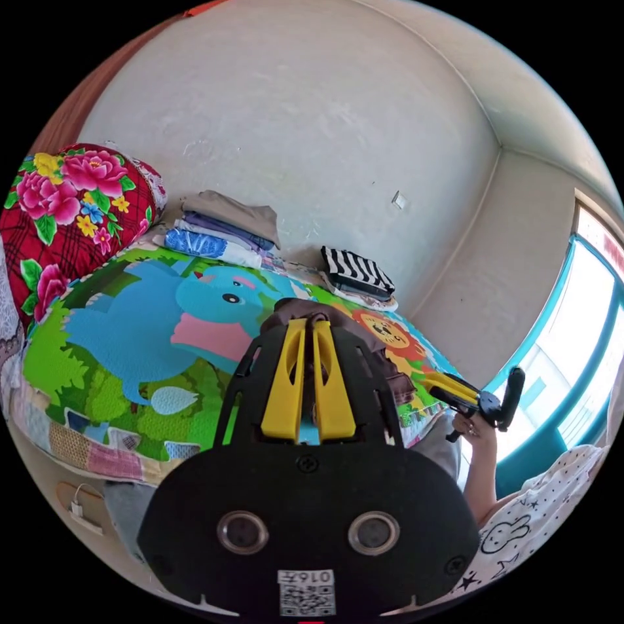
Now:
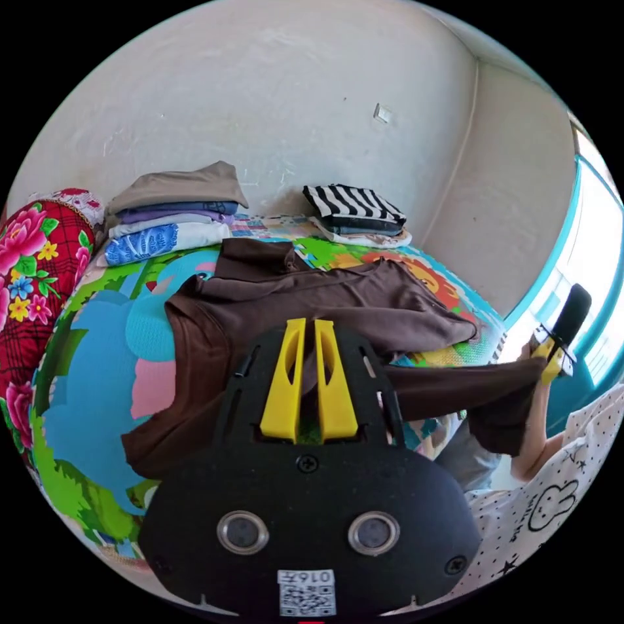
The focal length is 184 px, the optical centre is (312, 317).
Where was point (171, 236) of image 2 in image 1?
[220, 248]
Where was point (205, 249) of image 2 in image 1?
[241, 268]
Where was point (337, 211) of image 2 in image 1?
[342, 271]
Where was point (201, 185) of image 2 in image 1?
[251, 220]
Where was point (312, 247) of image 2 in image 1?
[317, 293]
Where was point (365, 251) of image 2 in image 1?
[356, 307]
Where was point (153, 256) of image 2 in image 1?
[201, 256]
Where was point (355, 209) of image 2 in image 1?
[356, 273]
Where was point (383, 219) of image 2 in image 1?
[376, 285]
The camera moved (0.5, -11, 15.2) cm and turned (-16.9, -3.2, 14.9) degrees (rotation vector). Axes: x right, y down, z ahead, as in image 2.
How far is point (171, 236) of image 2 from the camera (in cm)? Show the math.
Same point in image 1: (220, 248)
Lens distortion: too large to triangulate
Depth ≈ 40.2 cm
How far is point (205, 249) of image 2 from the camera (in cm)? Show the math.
Same point in image 1: (241, 268)
Lens distortion: too large to triangulate
Depth ≈ 48.7 cm
